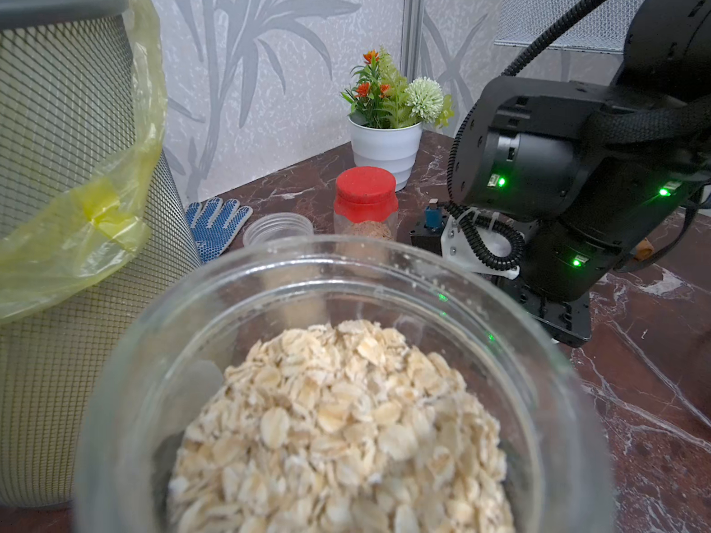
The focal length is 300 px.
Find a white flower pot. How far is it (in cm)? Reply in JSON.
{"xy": [386, 148], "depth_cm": 49.2}
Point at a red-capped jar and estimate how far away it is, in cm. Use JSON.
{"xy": [365, 202], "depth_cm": 31.0}
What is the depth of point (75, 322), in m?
0.164
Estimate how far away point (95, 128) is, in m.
0.149
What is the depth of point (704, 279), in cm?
38.7
